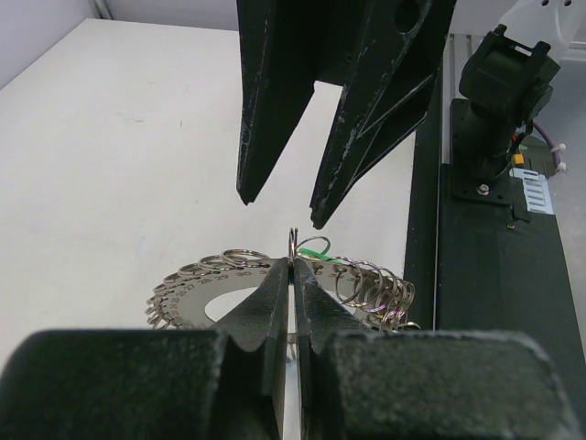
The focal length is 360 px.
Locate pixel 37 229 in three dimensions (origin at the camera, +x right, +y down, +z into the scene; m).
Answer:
(-0.315, 0.005, 0.435)

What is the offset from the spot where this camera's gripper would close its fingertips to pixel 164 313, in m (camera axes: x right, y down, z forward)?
(-0.066, 0.028, 0.036)

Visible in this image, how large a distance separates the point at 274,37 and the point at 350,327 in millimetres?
108

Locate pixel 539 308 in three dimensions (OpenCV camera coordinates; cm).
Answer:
(24.3, 8.2, 35.2)

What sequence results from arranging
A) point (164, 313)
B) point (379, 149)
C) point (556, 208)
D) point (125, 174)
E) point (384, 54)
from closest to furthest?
1. point (384, 54)
2. point (379, 149)
3. point (164, 313)
4. point (556, 208)
5. point (125, 174)

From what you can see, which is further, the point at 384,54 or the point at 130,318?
the point at 130,318

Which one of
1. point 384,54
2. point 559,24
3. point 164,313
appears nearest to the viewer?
point 384,54

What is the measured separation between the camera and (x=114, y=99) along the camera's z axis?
0.585 m

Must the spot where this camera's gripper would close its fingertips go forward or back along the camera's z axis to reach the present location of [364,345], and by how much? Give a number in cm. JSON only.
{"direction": "back", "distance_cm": 11.6}

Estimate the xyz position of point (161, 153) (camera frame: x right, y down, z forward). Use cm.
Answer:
(-18.8, -10.2, 50.5)

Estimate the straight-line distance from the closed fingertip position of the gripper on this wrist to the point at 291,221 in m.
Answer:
0.281

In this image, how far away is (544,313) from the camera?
35.0 centimetres

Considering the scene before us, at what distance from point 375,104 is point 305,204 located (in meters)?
0.318

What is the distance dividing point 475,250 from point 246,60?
1.142 ft

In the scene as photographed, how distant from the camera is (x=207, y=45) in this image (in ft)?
2.204

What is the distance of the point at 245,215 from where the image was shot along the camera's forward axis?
0.436 m

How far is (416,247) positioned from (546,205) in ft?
0.563

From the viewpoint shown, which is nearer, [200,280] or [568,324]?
[200,280]

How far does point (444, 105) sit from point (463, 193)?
0.184 m

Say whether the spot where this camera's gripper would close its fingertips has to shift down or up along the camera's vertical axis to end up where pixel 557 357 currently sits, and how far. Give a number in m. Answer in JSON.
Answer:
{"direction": "down", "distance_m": 0.104}

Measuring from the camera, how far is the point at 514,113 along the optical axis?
0.384 meters

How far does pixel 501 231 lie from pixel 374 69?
0.360 meters

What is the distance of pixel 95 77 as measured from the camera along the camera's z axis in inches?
24.55

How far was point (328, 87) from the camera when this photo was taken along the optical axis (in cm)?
58.0

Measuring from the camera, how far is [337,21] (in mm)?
153

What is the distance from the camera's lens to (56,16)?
689 mm

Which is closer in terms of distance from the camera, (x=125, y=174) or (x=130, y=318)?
(x=130, y=318)
